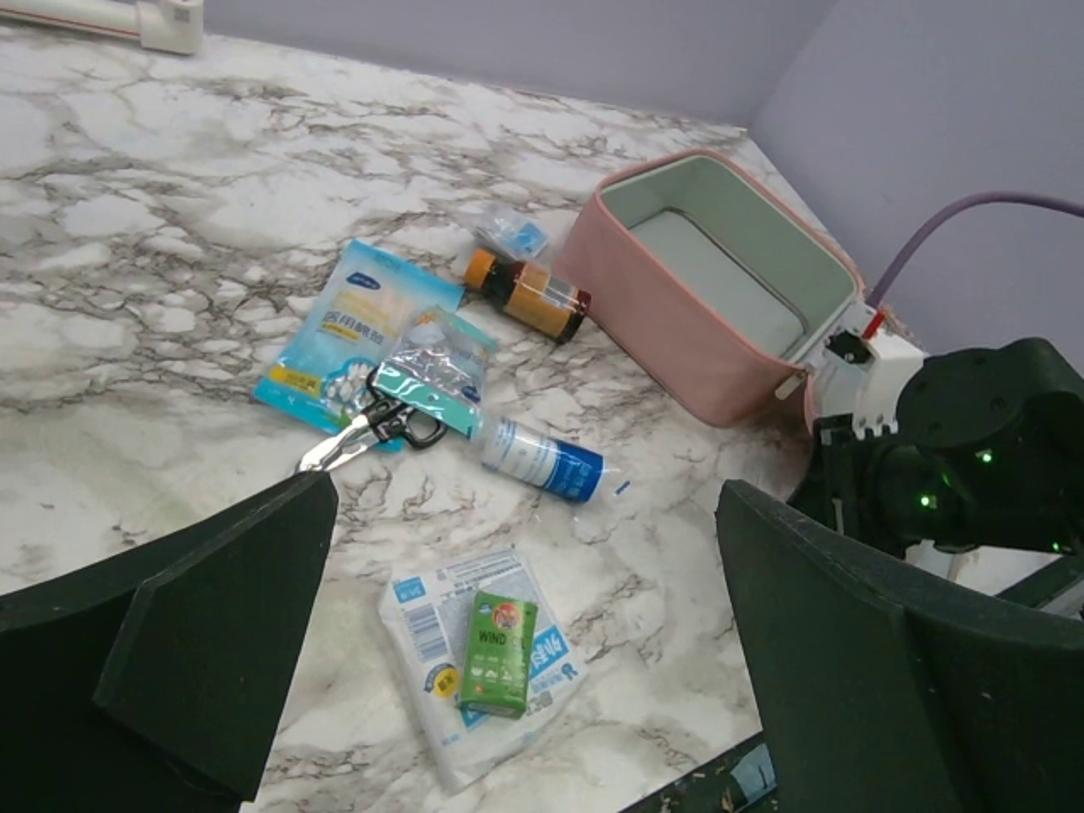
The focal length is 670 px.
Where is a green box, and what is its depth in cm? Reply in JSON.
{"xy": [502, 622], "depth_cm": 35.3}
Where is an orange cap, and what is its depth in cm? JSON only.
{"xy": [483, 261], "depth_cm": 51.7}
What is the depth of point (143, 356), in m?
0.393
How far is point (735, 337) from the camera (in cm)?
50.7
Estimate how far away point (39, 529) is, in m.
0.319
